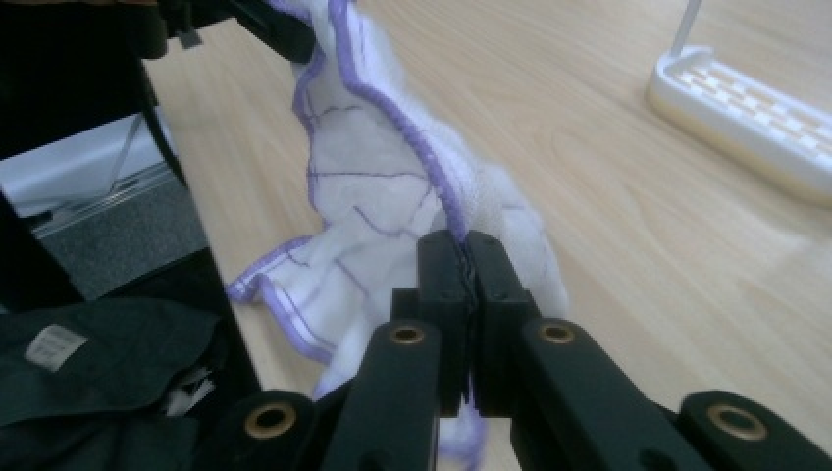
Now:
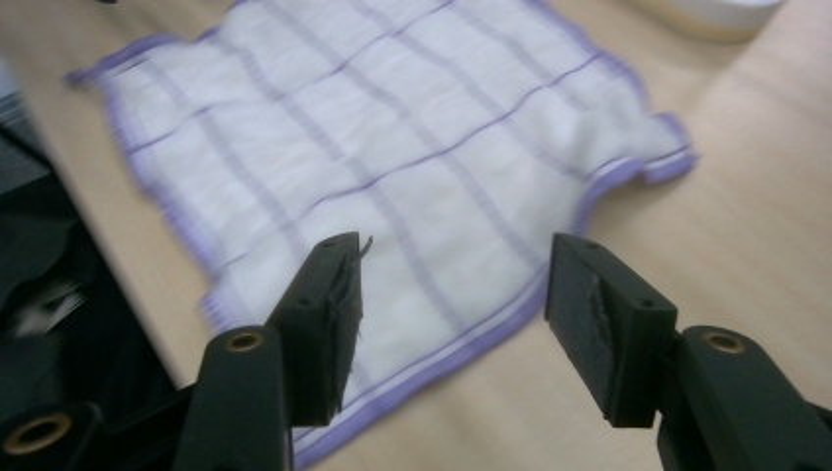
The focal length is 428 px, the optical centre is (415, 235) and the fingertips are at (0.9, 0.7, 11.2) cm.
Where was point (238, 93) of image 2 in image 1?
[362, 239]
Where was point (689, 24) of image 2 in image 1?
[802, 189]
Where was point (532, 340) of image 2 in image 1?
out of view
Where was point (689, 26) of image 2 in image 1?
[802, 191]
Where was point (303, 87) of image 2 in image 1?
[413, 215]
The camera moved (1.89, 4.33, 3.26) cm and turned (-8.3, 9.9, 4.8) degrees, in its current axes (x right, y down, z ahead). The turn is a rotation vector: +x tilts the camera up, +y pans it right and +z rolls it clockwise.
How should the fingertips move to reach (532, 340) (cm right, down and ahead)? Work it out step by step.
Match in image 1: out of view, so can't triangulate
Depth ~ 17.3 cm
Right of the camera = (x - centre x) * depth / focal length = (532 - 415) * 17.3 / 428 = 4.7 cm
Down from the camera = (y - centre y) * depth / focal length = (340 - 235) * 17.3 / 428 = 4.2 cm
Offset = (right, down, depth) - fingertips = (4.7, 4.2, 17.3) - (0.9, 0.7, 11.2) = (3.8, 3.5, 6.1) cm
Would closing now pinch that exact spot? no
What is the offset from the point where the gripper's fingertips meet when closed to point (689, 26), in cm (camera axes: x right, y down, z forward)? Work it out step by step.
Match in image 1: (802, 191)
Lens distortion: small
With the camera's turn undone = (802, 191) rotated by (8.3, -9.9, -4.8) degrees = (687, 110)
Parallax in y = 110 - 26 = 84 px
Pixels from centre = 110 - 235 = -125 px
Depth = (focal length * move down - pixels from centre * move ahead) / parallax = (428 * 4.33 - (-125) * 3.26) / 84 = (1853.24 - (-407.5)) / 84 = 2260.74 / 84 = 26.9 cm
Right of the camera ~ 17.5 cm
Down from the camera ~ -13.3 cm
Offset = (right, down, depth) - fingertips = (17.5, -13.3, 26.9) - (0.9, 0.7, 11.2) = (16.6, -14.0, 15.7) cm
Would closing now pinch that exact spot? no
